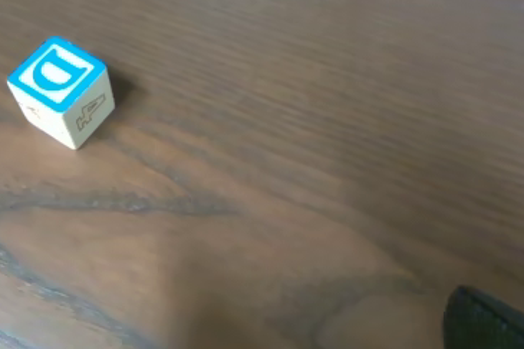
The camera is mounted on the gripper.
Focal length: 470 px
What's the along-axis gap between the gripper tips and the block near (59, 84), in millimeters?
109 mm in the pointing direction.

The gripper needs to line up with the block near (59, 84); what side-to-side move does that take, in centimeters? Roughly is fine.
Maybe 6 cm left.

